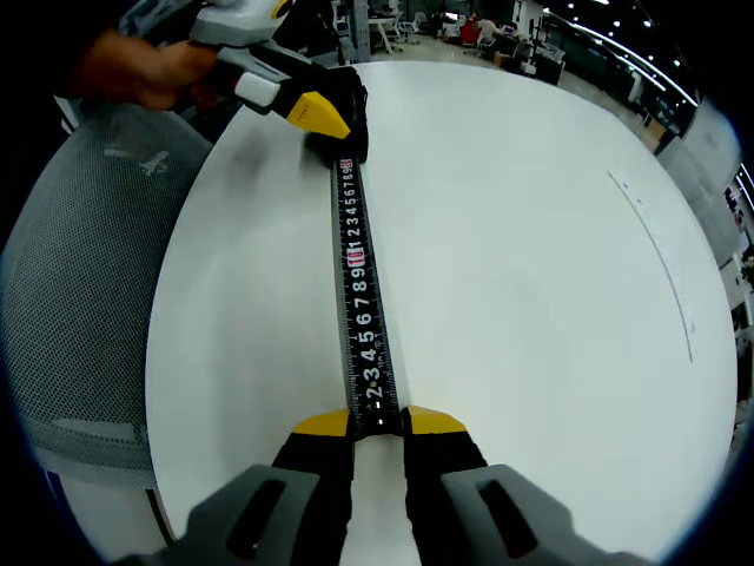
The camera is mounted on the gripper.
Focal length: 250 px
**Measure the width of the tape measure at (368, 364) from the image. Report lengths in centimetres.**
Roughly 2.3 centimetres

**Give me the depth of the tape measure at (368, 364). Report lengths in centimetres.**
Roughly 12.1 centimetres

